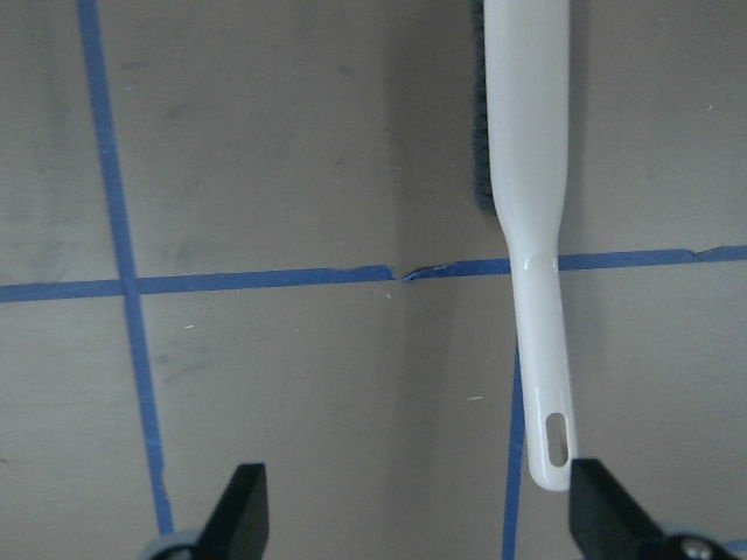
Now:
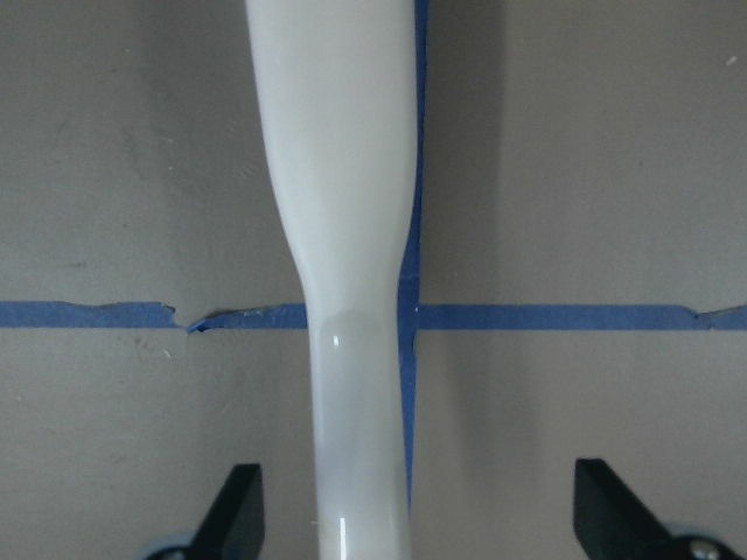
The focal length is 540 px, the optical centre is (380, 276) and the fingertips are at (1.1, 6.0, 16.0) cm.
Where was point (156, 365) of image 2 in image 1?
[382, 303]
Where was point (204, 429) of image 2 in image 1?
[408, 343]
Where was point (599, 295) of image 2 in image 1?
[639, 245]
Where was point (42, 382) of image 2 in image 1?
[311, 318]
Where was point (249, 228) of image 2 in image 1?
[440, 217]
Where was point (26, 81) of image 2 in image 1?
[320, 138]
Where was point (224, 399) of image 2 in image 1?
[421, 323]
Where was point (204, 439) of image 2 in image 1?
[408, 349]
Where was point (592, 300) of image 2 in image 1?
[636, 248]
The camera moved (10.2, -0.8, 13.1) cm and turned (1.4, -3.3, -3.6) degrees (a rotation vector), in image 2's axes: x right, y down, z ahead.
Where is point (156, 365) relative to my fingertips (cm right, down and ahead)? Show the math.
Same point in image 1: (382, 303)
Lens distortion: small
Corrected for the turn = (382, 303) rotated by (-1.4, 3.3, 3.6) degrees = (411, 317)
Disparity in x = 411 - 156 = 255 px
Pixels from centre = 411 - 380 = 31 px
Depth = (focal length * move right - pixels from centre * move ahead) / disparity = (540 * 10.2 - 31 * 13.1) / 255 = (5508 - 406.1) / 255 = 5101.9 / 255 = 20.0 cm
Right of the camera = (x - centre x) * depth / focal length = (156 - 380) * 20.0 / 540 = -8.3 cm
Down from the camera = (y - centre y) * depth / focal length = (365 - 276) * 20.0 / 540 = 3.3 cm
From the fingertips = (right, down, depth) - fingertips = (-8.3, 3.3, 20.0) - (1.1, 6.0, 16.0) = (-9.4, -2.7, 4.0) cm
Between the fingers? no
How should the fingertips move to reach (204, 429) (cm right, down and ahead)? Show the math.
Same point in image 1: (408, 343)
Lens distortion: small
Corrected for the turn = (408, 343) rotated by (-1.4, 3.3, 3.6) degrees = (435, 359)
Disparity in x = 435 - 204 = 231 px
Pixels from centre = 435 - 380 = 55 px
Depth = (focal length * move right - pixels from centre * move ahead) / disparity = (540 * 10.2 - 55 * 13.1) / 231 = (5508 - 720.5) / 231 = 4787.5 / 231 = 20.7 cm
Right of the camera = (x - centre x) * depth / focal length = (204 - 380) * 20.7 / 540 = -6.7 cm
Down from the camera = (y - centre y) * depth / focal length = (429 - 276) * 20.7 / 540 = 5.9 cm
From the fingertips = (right, down, depth) - fingertips = (-6.7, 5.9, 20.7) - (1.1, 6.0, 16.0) = (-7.8, -0.1, 4.7) cm
Between the fingers? no
